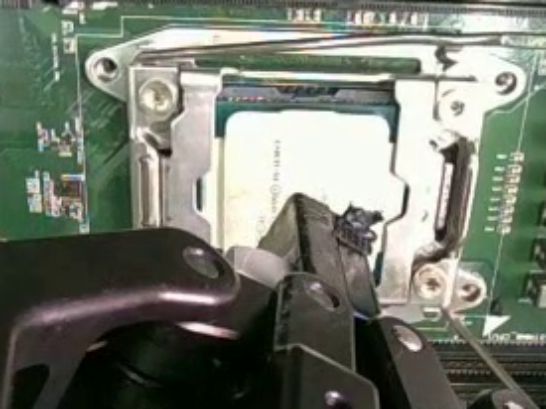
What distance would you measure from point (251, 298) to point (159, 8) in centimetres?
8.9

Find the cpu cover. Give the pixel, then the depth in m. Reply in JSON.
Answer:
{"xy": [171, 165], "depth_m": 0.189}

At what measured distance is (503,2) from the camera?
7.22 inches

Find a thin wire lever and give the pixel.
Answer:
[350, 40]

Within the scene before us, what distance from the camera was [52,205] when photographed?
19.9 cm

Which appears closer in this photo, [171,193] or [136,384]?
[136,384]

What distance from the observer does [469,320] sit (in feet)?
0.704

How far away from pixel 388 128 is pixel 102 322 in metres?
0.108

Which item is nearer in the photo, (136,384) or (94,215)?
(136,384)

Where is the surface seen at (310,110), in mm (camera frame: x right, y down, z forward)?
(9, -21, 186)

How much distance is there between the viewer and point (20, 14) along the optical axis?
18.3 centimetres

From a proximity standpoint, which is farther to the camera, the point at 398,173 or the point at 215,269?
the point at 398,173

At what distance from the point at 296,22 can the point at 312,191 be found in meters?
0.039

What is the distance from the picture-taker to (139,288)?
10.0cm

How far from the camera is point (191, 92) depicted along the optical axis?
7.19 inches

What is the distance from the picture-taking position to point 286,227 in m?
0.155

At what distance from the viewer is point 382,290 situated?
0.202 m

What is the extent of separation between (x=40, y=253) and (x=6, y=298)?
0.037ft

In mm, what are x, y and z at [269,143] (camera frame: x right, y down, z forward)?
(-1, -14, 186)
